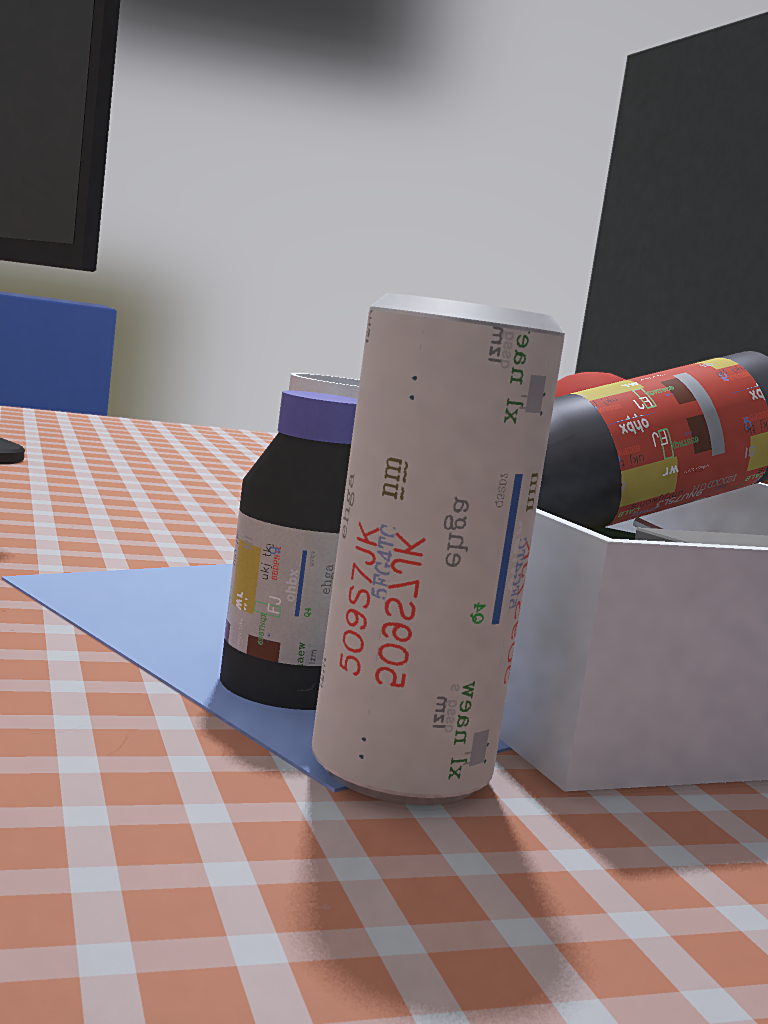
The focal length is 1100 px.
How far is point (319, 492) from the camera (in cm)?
34.4
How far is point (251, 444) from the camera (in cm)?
101.4
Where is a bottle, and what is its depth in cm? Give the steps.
Pixel: (657, 441)
Edge pixels: (639, 377), (670, 507)
Size in the image = sqrt((670 - 639)^2 + (507 - 377)^2) = 134 px
True size ≈ 5.5 cm
Depth = focal length * true size / size in the image = 1100 * 5.5 / 134 = 45.1 cm
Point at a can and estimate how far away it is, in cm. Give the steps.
Pixel: (434, 545)
Edge pixels: (398, 802), (469, 303)
Size in the image = sqrt((469 - 398)^2 + (802 - 303)^2) = 504 px
True size ≈ 13.3 cm
Depth = focal length * true size / size in the image = 1100 * 13.3 / 504 = 29.0 cm
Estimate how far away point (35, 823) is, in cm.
26.0
